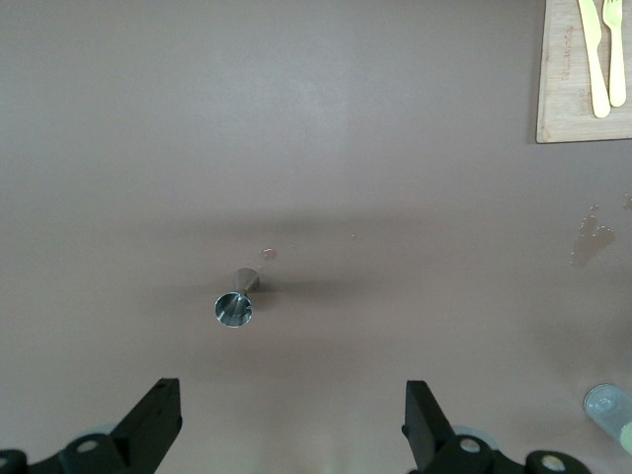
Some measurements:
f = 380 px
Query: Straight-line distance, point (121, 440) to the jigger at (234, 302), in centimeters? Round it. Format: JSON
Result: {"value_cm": 38}
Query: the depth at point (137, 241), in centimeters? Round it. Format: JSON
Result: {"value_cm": 57}
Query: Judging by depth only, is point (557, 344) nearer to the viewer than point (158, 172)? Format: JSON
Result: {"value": false}
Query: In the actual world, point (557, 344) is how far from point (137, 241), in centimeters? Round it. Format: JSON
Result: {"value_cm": 71}
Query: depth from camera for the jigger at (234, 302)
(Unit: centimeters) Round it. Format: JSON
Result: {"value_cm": 49}
